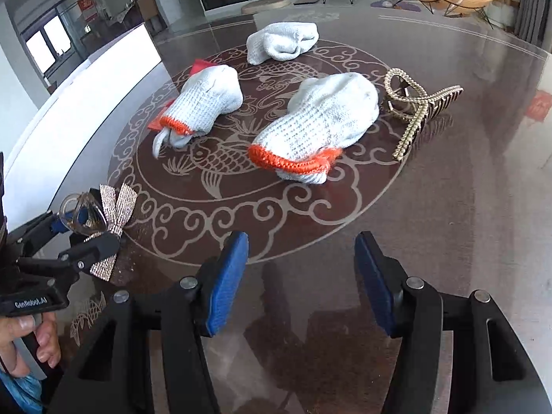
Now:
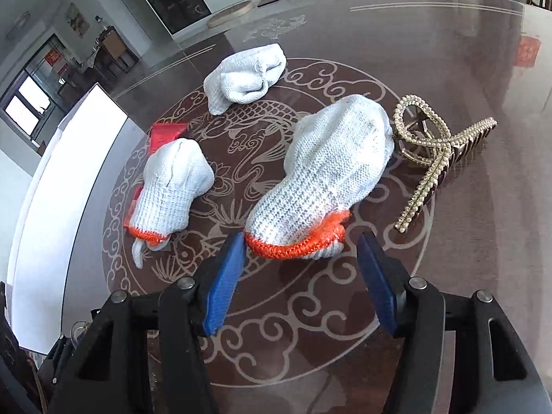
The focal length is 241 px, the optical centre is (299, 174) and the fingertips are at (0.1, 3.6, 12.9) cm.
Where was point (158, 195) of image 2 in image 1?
[196, 97]
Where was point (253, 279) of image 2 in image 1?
[257, 171]
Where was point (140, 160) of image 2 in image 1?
[171, 90]
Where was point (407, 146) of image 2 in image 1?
[394, 105]
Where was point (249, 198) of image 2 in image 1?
[268, 119]
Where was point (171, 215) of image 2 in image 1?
[201, 115]
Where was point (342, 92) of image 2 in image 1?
[357, 67]
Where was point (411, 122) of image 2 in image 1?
[396, 89]
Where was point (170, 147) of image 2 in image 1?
[215, 68]
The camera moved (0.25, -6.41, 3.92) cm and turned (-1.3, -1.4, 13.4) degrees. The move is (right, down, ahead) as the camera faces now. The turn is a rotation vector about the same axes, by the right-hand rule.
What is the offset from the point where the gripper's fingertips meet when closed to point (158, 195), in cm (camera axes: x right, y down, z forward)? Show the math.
In image 1: (196, 97)
Lens distortion: too large to triangulate
Depth by eye ≈ 14.8 cm
Right of the camera ≈ -9.9 cm
Down from the camera ≈ 1.5 cm
From the fingertips = (right, down, depth) − fingertips = (-9.9, 1.5, 14.8) − (0.1, 3.6, 12.9) = (-10.0, -2.1, 1.9) cm
Would closing now pinch that exact spot? no
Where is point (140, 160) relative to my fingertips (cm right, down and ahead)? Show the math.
In image 1: (171, 90)
Lens distortion: too large to triangulate
Depth by eye ≈ 25.8 cm
Right of the camera ≈ -20.2 cm
Down from the camera ≈ -1.7 cm
From the fingertips = (right, down, depth) − fingertips = (-20.2, -1.7, 25.8) − (0.1, 3.6, 12.9) = (-20.3, -5.3, 12.9) cm
Would closing now pinch that exact spot? no
